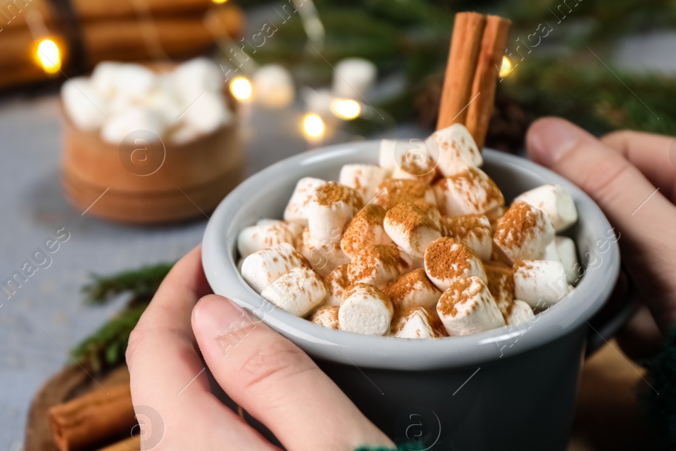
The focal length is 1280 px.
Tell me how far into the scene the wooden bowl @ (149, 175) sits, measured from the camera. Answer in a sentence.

That's 47.3 centimetres.

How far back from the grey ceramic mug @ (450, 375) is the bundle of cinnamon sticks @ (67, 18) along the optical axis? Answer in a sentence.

The bundle of cinnamon sticks @ (67, 18) is 27.6 centimetres farther back.

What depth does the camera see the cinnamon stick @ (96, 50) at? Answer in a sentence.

The depth is 57.6 centimetres.

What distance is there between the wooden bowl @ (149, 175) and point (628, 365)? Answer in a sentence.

It comes to 18.9 centimetres.

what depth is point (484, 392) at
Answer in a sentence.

The depth is 29.3 centimetres.

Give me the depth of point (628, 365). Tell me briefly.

Maybe 37.7 centimetres.

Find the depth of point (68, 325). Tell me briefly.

Depth: 44.3 centimetres.

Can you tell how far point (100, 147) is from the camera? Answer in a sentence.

The depth is 46.8 centimetres.

